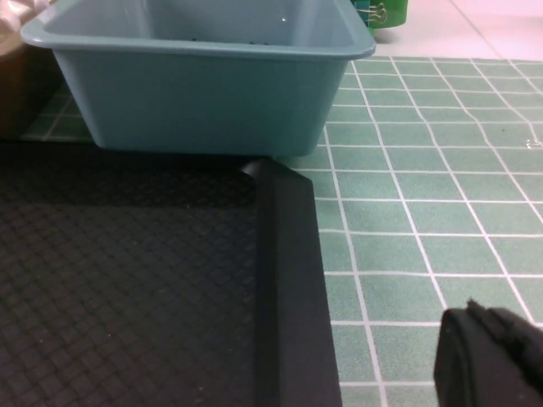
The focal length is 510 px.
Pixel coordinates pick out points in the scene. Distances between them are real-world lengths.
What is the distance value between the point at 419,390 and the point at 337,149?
0.24 m

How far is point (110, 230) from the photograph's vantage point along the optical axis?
13.54 inches

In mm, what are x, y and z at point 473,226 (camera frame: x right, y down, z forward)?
(146, 17, 368)

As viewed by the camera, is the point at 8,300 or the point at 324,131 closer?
the point at 8,300

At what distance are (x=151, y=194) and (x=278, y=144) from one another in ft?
0.33

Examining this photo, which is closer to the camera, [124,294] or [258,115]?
[124,294]

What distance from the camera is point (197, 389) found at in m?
0.25

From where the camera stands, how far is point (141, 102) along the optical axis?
0.36 metres

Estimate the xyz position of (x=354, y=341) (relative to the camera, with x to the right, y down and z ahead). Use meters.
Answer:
(0.047, 0.077, 0.284)

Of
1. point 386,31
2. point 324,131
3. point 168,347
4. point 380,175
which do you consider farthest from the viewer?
point 386,31

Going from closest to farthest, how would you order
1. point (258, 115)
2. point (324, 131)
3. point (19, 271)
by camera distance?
point (19, 271) < point (258, 115) < point (324, 131)

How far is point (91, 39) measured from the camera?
0.32 m

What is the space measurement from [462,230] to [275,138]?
15.3cm

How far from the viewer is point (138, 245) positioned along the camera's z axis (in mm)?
333

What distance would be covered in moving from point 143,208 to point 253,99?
0.11m

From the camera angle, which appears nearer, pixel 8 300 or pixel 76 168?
pixel 8 300

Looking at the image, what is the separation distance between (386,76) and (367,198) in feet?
0.78

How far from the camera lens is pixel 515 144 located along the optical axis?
0.46 m

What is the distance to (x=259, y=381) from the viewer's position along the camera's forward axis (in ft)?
0.83

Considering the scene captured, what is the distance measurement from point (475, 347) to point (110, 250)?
0.900 ft

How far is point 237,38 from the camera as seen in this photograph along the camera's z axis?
602 mm

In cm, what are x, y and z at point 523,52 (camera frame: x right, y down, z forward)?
(31.9, -19.1, 64.6)

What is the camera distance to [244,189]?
1.270 ft
